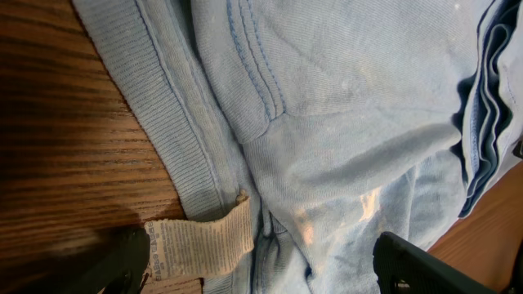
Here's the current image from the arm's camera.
Is the tool tip left of the paper tag at (198, 249)? Reply YES or NO.
=> NO
How far ahead of the fingertips, in the direction they point, is the paper tag at (198, 249)? Answer in centimetres. Digits only.
=> 0.8
Relative to the gripper's current aim, how far over and up or down is the blue cloth at (333, 105)? Answer in centimetres.
=> 3.5 to the right, then 3.4 up
Does the TCP fall short of the blue cloth at (333, 105) after 9.2 centimetres along its heading? Reply YES or NO.
=> NO
From the wrist camera's point of view, how high or low is the paper tag at (198, 249) relative to the gripper's aim? Answer in centimetres.
=> 1.3 down
